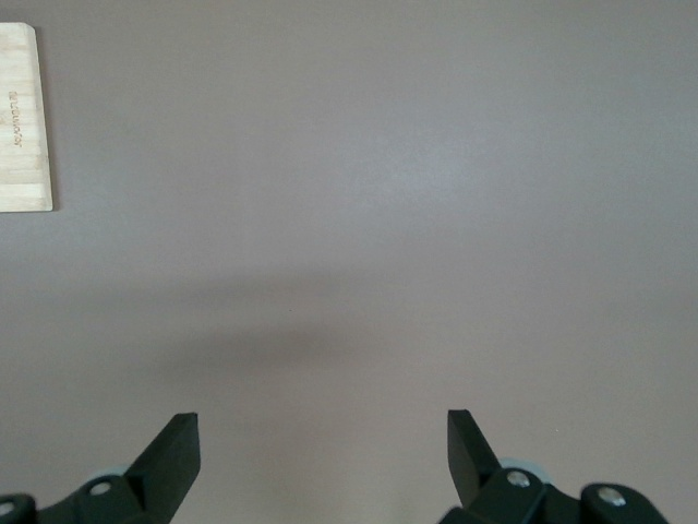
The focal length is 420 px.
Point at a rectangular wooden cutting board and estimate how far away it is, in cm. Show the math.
Position in the image: (23, 120)
Edges: (26, 24), (26, 211)
Size in the image = 211 - 24 = 187 px
Real size ≈ 23.9 cm
Distance = focal length · real size / size in the image = 420 · 23.9 / 187 = 53.7 cm
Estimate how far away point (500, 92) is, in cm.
55.7
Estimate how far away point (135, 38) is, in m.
0.550
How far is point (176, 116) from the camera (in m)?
0.561
